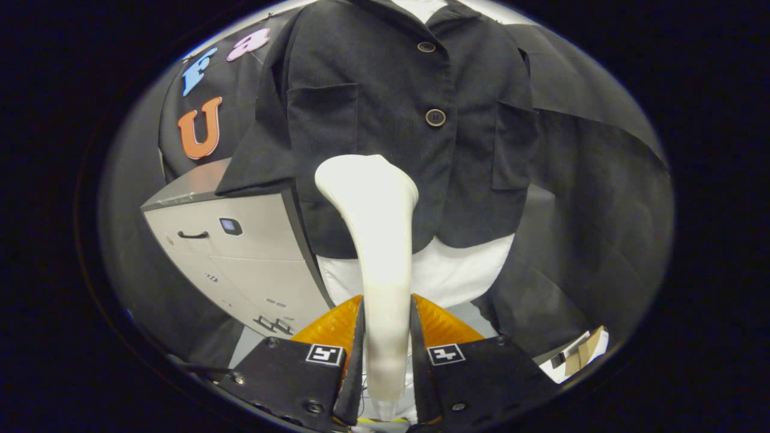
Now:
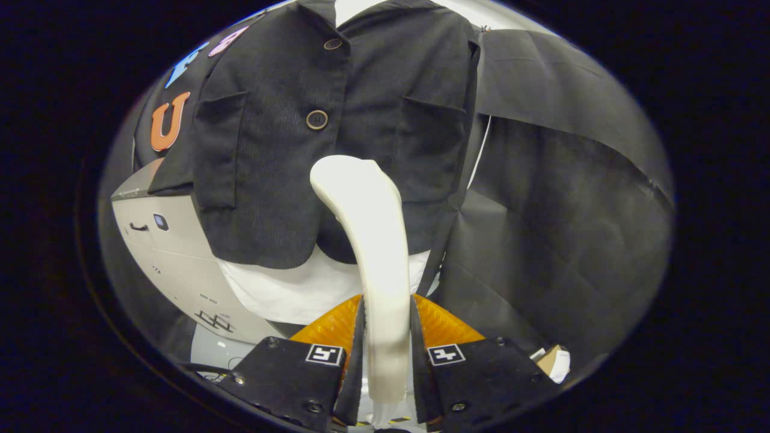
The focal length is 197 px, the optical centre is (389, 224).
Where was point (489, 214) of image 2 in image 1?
[540, 201]
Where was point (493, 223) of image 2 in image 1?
[543, 209]
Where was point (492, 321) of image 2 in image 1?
[543, 307]
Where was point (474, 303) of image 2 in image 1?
[527, 288]
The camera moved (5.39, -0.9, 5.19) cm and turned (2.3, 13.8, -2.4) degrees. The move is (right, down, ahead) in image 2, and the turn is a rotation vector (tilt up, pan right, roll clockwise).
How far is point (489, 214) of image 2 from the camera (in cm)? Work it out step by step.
Same point in image 1: (540, 201)
Lens distortion: too large to triangulate
Depth by eye ≈ 67.4 cm
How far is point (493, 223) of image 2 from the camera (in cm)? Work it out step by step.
Same point in image 1: (543, 209)
Lens distortion: too large to triangulate
Depth by eye ≈ 65.3 cm
